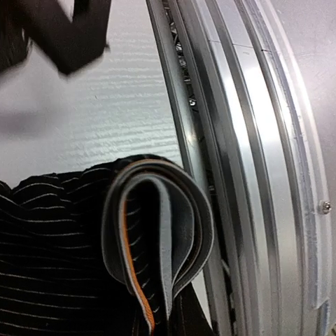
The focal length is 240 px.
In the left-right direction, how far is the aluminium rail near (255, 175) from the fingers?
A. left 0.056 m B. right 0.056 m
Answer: B
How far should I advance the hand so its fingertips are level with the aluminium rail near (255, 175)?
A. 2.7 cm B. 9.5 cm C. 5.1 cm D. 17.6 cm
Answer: C
